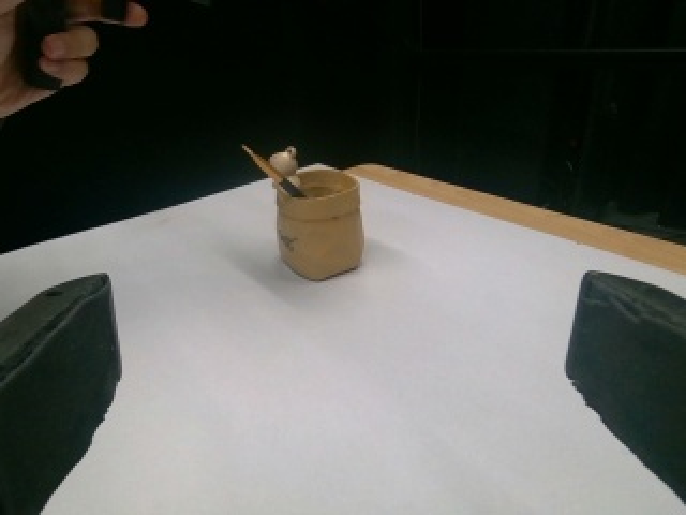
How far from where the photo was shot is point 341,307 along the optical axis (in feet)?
1.206

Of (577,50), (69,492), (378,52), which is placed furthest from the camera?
(378,52)

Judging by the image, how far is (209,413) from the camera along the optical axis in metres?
0.273

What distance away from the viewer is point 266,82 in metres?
1.164

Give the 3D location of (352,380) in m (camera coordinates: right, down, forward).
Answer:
(0.006, 0.078, 0.295)

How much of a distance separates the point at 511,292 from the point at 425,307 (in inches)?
2.79

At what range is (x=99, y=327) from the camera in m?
0.078

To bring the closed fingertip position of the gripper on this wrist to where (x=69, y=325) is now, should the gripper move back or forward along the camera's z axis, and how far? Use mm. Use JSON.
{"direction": "back", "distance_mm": 43}

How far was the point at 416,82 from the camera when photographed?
1.477 meters

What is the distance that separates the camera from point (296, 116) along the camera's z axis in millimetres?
1250

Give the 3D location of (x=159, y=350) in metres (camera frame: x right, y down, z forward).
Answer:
(-0.133, 0.068, 0.328)

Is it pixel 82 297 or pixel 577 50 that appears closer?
pixel 82 297

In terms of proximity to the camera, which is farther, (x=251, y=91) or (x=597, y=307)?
(x=251, y=91)

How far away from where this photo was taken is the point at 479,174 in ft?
5.236

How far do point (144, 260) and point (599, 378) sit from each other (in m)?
0.448

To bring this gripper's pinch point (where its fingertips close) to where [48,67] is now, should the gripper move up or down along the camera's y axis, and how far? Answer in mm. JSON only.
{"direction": "up", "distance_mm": 142}

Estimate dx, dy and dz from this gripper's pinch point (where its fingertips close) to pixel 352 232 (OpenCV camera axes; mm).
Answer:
(9, -27, 285)

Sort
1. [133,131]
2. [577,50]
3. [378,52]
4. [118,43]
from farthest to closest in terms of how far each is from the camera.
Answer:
[378,52] → [577,50] → [133,131] → [118,43]

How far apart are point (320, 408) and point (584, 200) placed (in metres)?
1.536

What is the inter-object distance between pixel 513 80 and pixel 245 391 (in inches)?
56.06

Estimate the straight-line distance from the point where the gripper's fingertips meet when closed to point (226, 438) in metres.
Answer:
0.183

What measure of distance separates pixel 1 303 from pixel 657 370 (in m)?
0.481

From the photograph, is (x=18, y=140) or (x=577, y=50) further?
(x=577, y=50)

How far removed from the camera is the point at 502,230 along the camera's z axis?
47.8cm

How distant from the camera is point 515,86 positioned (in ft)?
4.752

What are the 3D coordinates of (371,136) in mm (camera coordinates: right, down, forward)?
(85, -366, 1423)

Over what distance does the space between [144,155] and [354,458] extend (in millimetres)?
1032
